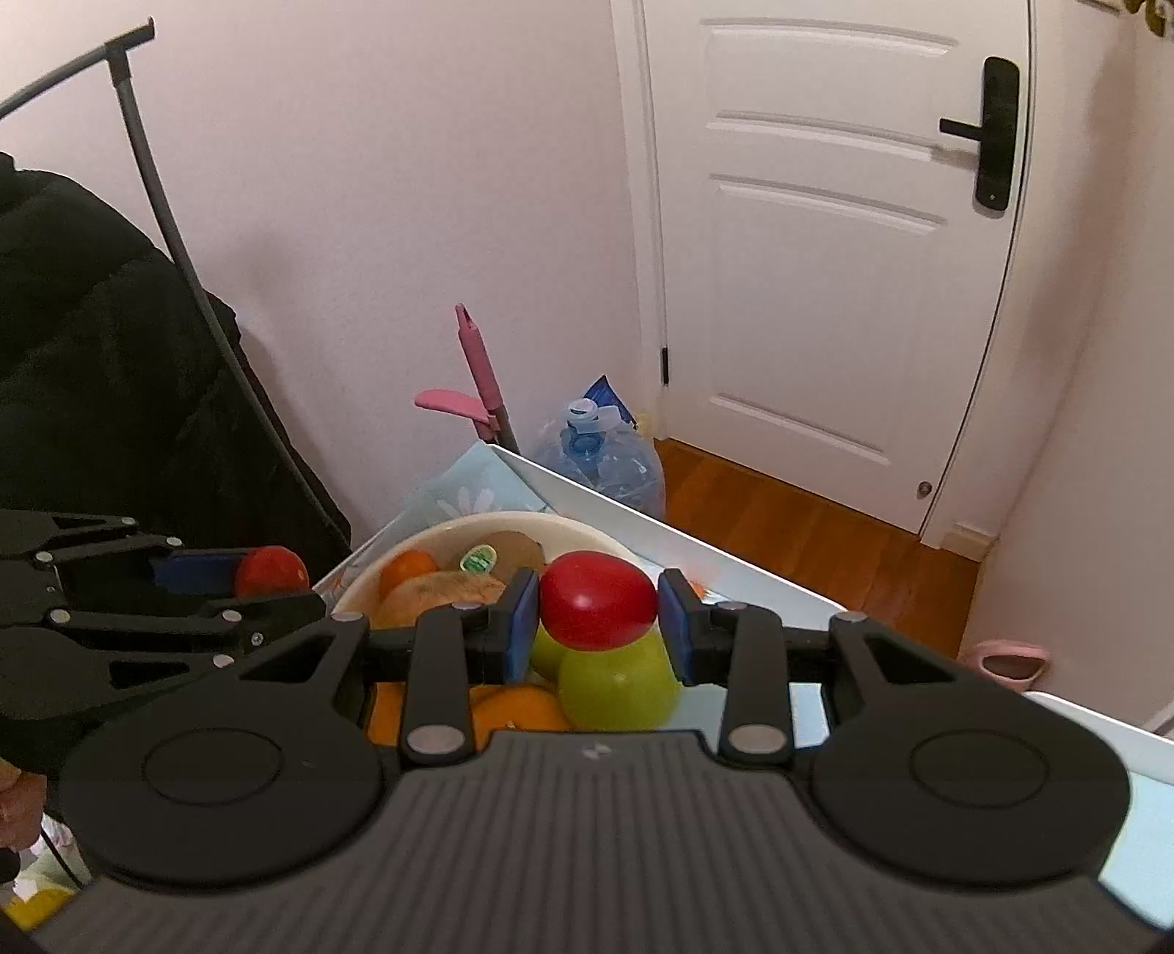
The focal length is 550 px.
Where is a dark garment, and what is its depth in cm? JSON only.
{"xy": [124, 412], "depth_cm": 37.4}
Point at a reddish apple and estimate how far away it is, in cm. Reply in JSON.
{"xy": [596, 601], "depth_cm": 13.1}
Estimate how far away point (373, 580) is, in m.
0.31
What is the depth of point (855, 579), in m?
1.17
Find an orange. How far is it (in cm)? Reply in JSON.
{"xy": [519, 707], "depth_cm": 22.3}
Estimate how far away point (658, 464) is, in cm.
100.4
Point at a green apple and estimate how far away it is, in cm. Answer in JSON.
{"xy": [609, 690], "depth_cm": 20.8}
